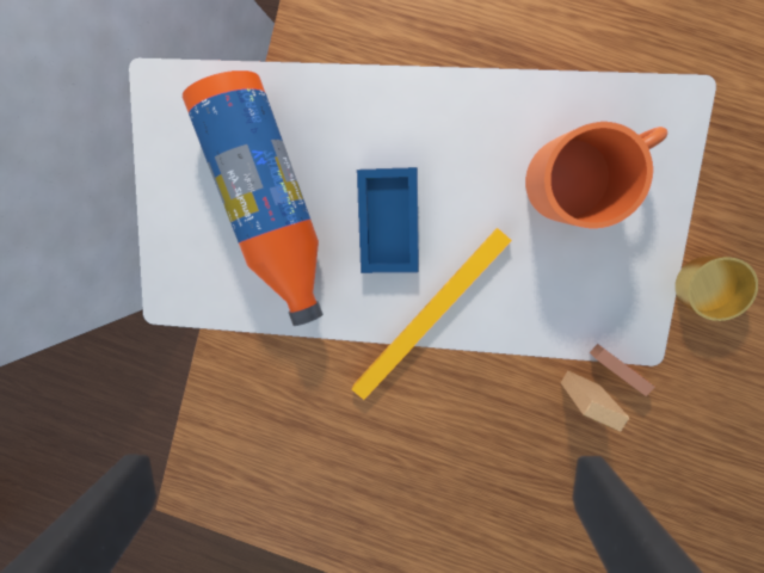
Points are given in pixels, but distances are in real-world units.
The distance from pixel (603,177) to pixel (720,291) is 14.9 centimetres.
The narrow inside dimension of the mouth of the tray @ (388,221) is 3.9 centimetres.
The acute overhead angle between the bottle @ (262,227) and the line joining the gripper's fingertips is 72 degrees.
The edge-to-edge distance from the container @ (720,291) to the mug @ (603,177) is 9.2 centimetres.
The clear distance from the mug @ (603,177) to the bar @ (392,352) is 3.4 centimetres.
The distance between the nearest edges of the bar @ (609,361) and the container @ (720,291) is 7.3 centimetres.
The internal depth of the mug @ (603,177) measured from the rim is 6.9 centimetres.
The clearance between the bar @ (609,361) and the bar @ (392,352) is 13.1 centimetres.
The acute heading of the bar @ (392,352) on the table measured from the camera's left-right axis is 50 degrees.
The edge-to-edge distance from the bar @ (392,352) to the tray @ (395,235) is 2.8 centimetres.
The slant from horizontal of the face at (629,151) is 90 degrees.
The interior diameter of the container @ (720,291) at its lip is 5.2 centimetres.
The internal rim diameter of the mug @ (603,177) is 6.9 centimetres.
